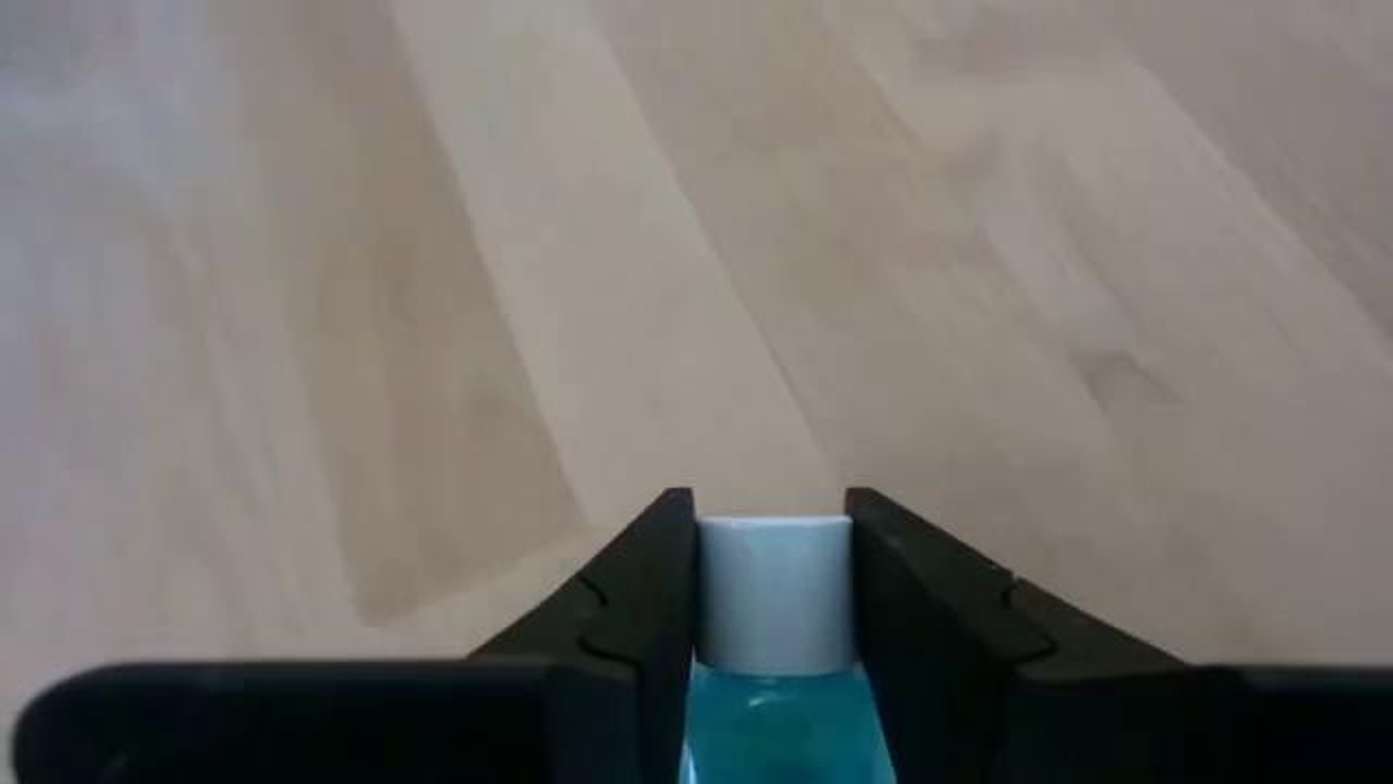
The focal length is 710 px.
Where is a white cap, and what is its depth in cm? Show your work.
Position in the image: (775, 632)
Edges: (777, 519), (777, 676)
Size in pixels = 676 - 519 = 157 px
Physical size ≈ 2.0 cm
Distance = focal length * physical size / size in pixels = 710 * 2.0 / 157 = 9.0 cm
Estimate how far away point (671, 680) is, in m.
0.074
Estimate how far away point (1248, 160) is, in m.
0.135
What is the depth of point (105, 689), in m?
0.035
